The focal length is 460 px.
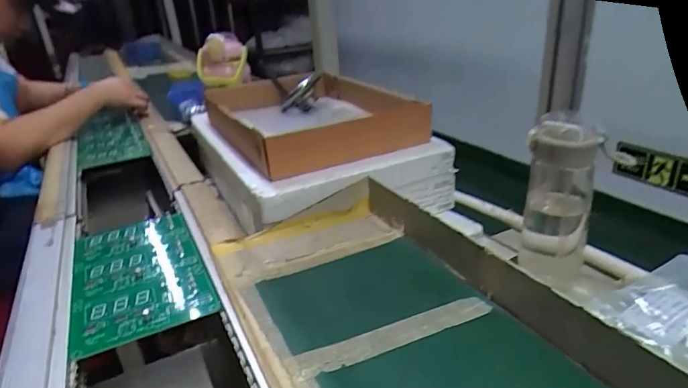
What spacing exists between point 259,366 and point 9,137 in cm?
83.9

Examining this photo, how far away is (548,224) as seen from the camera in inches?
23.14

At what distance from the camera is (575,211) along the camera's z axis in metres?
0.537

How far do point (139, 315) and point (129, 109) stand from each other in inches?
34.43

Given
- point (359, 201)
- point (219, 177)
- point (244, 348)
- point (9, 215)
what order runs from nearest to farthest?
point (244, 348), point (359, 201), point (219, 177), point (9, 215)

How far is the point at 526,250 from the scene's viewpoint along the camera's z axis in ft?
1.972

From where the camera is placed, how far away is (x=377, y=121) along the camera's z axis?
58.8 cm

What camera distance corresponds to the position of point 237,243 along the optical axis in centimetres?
50.1

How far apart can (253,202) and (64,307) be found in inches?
9.09

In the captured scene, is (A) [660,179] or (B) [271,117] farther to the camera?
(A) [660,179]

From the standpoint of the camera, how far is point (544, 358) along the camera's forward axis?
332 mm

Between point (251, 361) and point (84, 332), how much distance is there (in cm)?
16.5

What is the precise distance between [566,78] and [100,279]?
610 mm

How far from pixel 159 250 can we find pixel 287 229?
0.482ft

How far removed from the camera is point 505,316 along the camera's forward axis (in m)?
0.377

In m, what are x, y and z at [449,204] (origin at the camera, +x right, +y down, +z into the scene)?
(0.153, 0.015, 0.664)

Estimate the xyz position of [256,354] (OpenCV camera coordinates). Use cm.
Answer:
(-6.7, 12.2, 35.1)

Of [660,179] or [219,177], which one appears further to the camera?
[660,179]

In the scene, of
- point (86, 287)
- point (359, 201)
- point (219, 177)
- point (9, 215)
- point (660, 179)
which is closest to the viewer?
point (86, 287)

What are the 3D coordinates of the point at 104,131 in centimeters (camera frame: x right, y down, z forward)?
(-58.2, -15.2, 111.5)

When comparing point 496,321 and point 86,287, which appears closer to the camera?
point 496,321

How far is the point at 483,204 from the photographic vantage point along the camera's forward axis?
0.740 m

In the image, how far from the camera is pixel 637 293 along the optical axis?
477 mm
